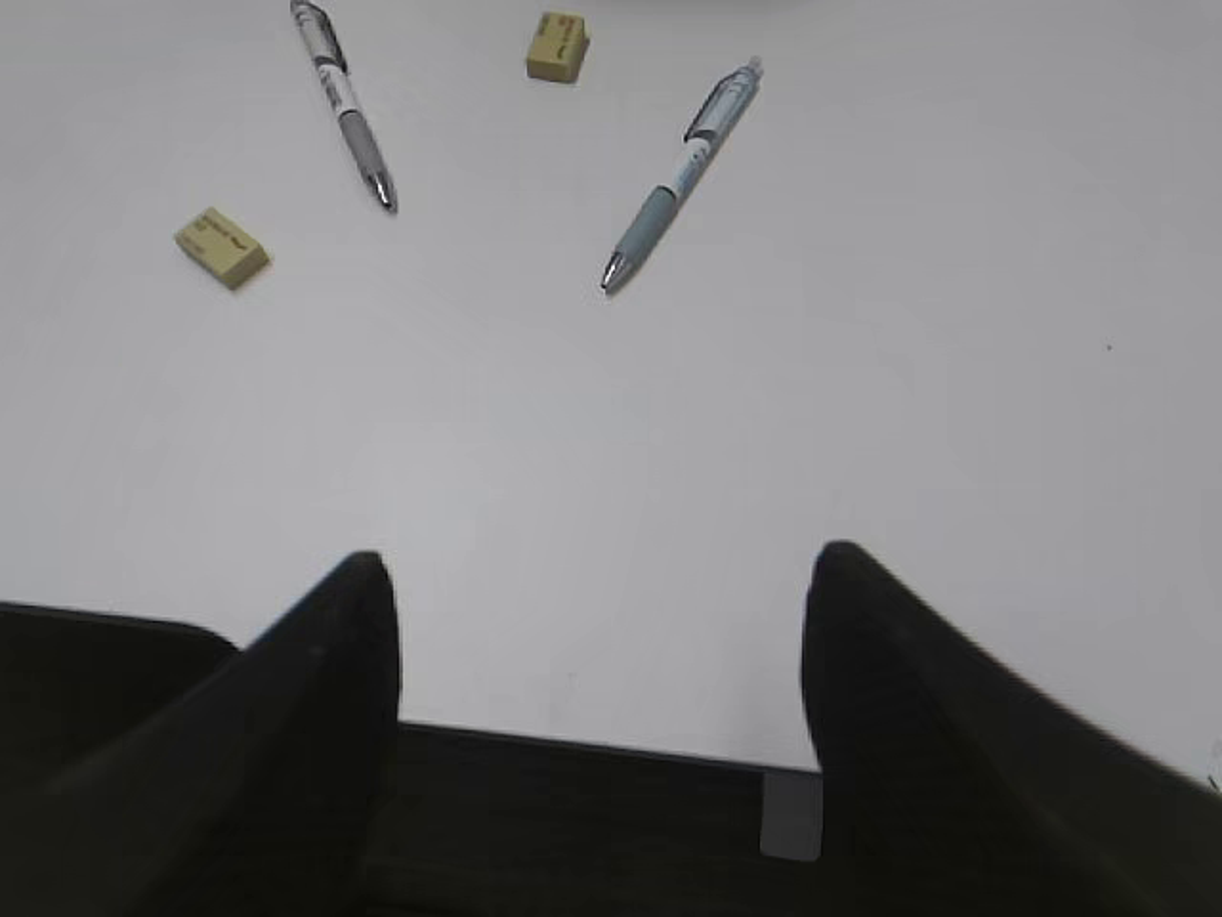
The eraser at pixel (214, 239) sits 15.3 in from the camera.
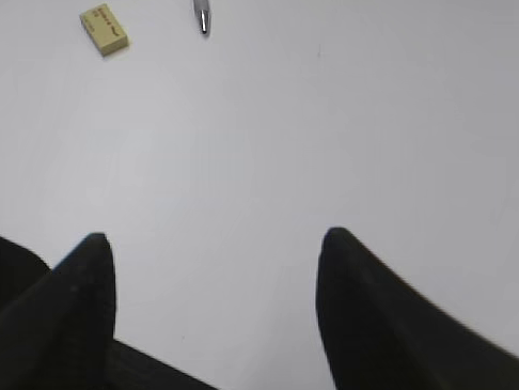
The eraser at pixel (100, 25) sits 14.2 in from the camera.
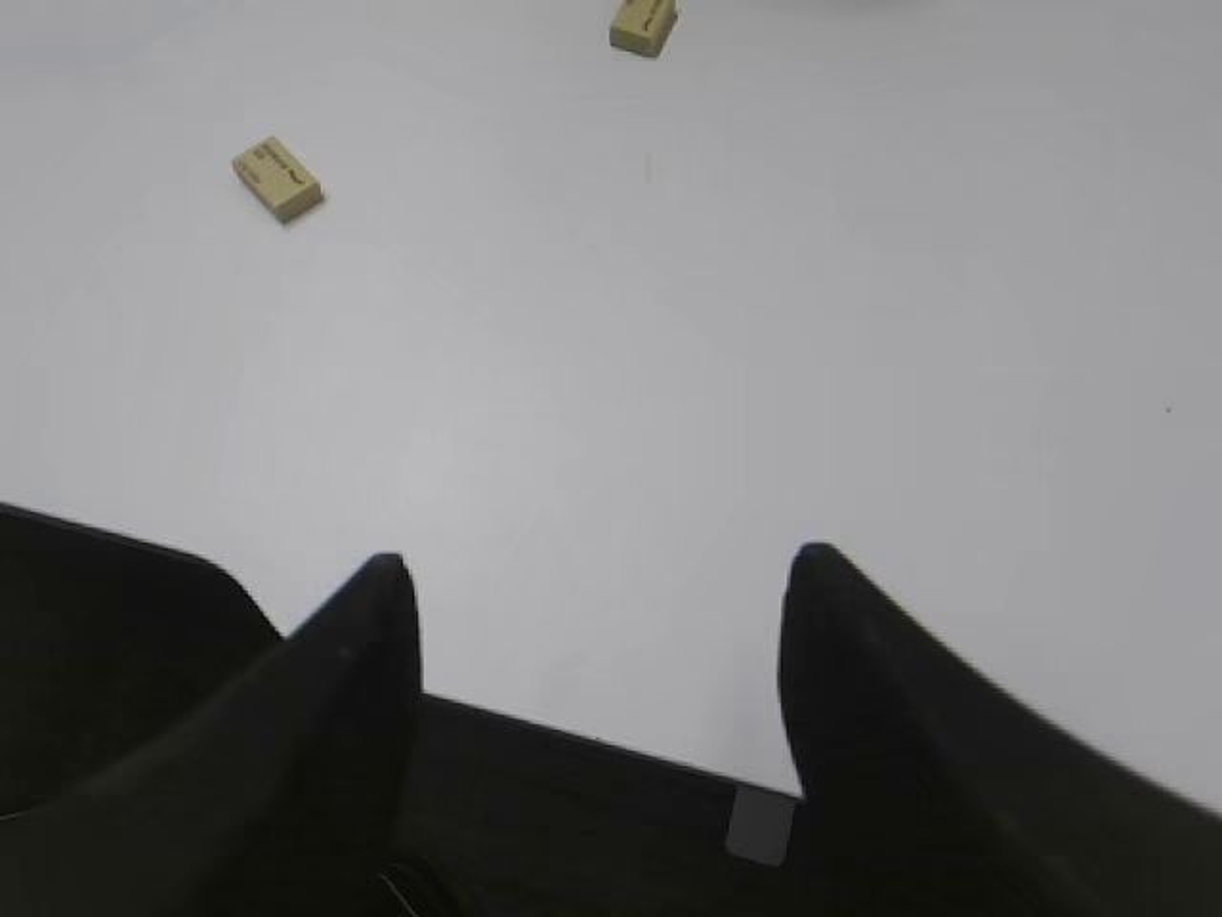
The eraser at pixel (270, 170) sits 14.9 in from the camera.
